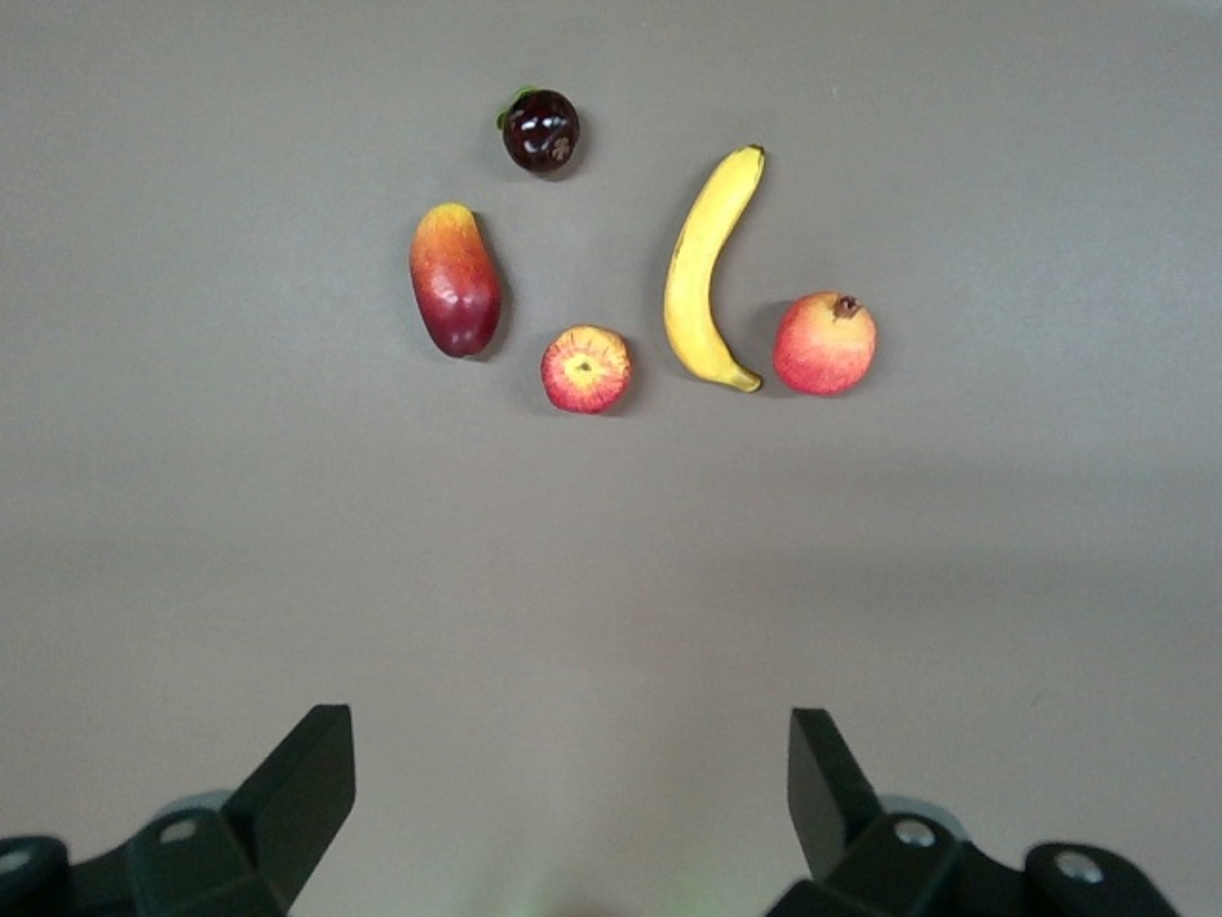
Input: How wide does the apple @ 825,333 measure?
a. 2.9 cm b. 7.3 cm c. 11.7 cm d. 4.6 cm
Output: b. 7.3 cm
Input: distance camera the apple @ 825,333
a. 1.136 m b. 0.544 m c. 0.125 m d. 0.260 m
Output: b. 0.544 m
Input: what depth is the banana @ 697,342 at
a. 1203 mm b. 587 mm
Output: b. 587 mm
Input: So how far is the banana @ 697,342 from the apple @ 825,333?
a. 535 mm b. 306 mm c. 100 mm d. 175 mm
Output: c. 100 mm
